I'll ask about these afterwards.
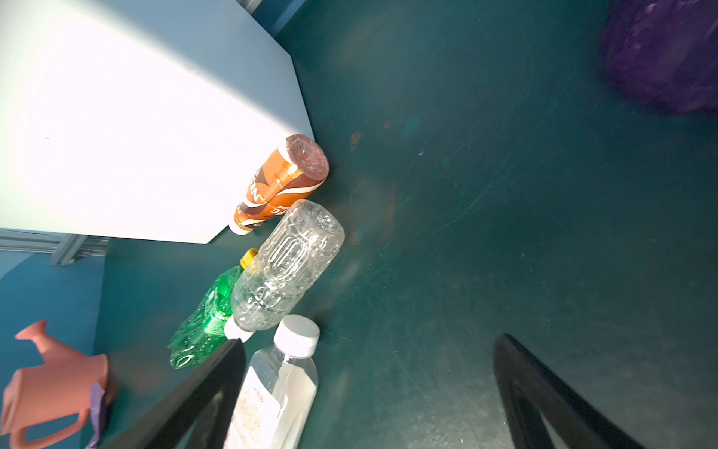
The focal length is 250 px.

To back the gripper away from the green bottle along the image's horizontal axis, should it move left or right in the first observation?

right

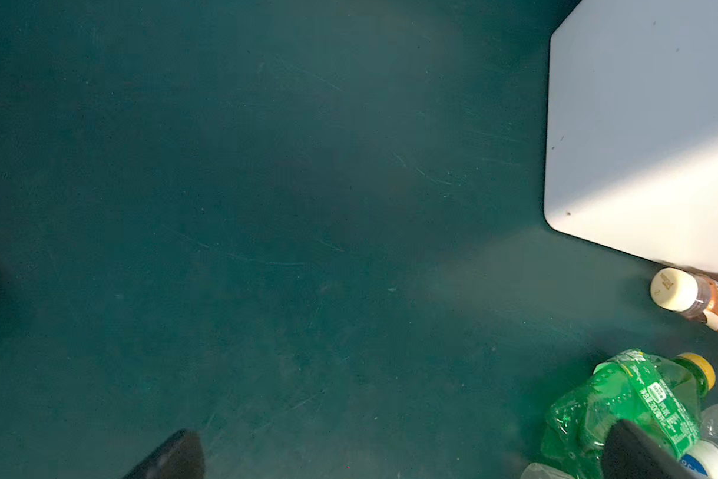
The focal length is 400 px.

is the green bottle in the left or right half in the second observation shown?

right

